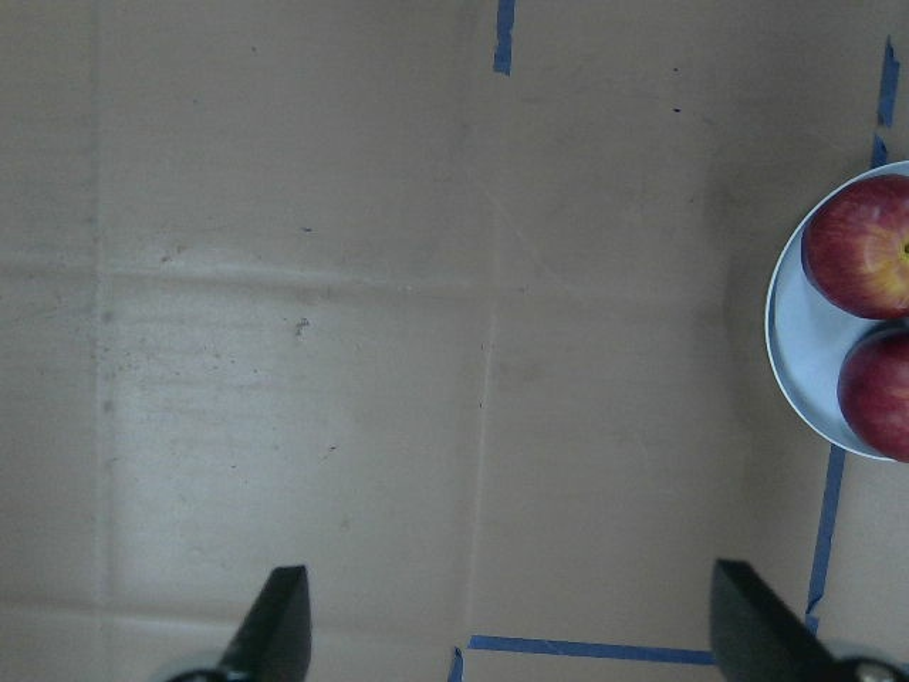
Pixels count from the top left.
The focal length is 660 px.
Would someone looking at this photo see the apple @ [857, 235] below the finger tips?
no

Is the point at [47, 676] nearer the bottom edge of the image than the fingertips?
yes

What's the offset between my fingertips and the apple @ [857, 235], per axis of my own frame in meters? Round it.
right: 0.20 m, up: 0.09 m and forward: 0.20 m

